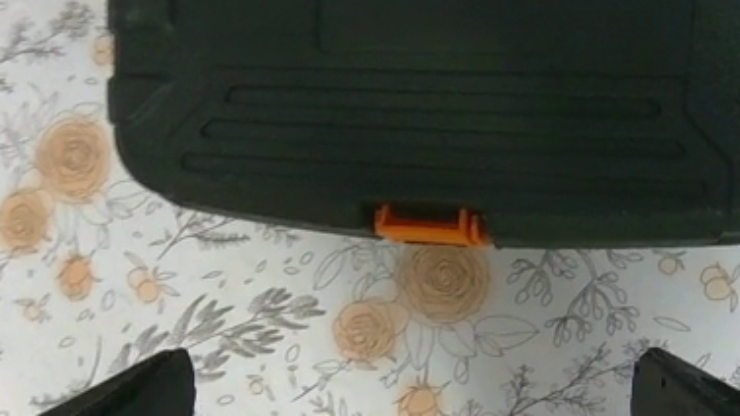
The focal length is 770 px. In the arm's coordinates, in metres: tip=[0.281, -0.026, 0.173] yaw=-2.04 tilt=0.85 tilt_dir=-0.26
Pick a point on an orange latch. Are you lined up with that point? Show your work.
Orange latch: pixel (460, 230)
Where the gripper would land if lowered straight down: (511, 297)
Offset right in the picture ~ -0.010 m
Offset up in the picture ~ 0.028 m
Picture right, in the arm's axes = (cos(yaw), sin(yaw)) = (cos(-2.04), sin(-2.04)) = (-0.452, -0.892)
Picture up, in the arm's axes = (-sin(yaw), cos(yaw)) = (0.892, -0.452)
Move = offset right * picture right + offset up * picture up = -0.010 * (-0.452, -0.892) + 0.028 * (0.892, -0.452) = (0.029, -0.004) m
Target = tip + move = (0.281, -0.026) + (0.029, -0.004) = (0.310, -0.030) m
Distance to move = sqrt(0.029**2 + (-0.004)**2) = 0.029 m
Lined up (within 0.02 m)? 0.029 >= 0.02, so no
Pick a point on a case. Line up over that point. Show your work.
Case: pixel (538, 20)
Where the gripper would land if lowered straight down: (511, 297)
Offset right in the picture ~ 0.016 m
Offset up in the picture ~ 0.092 m
Picture right, in the arm's axes = (cos(yaw), sin(yaw)) = (cos(-2.04), sin(-2.04)) = (-0.452, -0.892)
Picture up, in the arm's axes = (-sin(yaw), cos(yaw)) = (0.892, -0.452)
Move = offset right * picture right + offset up * picture up = 0.016 * (-0.452, -0.892) + 0.092 * (0.892, -0.452) = (0.075, -0.056) m
Target = tip + move = (0.281, -0.026) + (0.075, -0.056) = (0.356, -0.082) m
Distance to move = sqrt(0.075**2 + (-0.056)**2) = 0.094 m
Lined up already (within 0.02 m)? 0.094 >= 0.02, so no
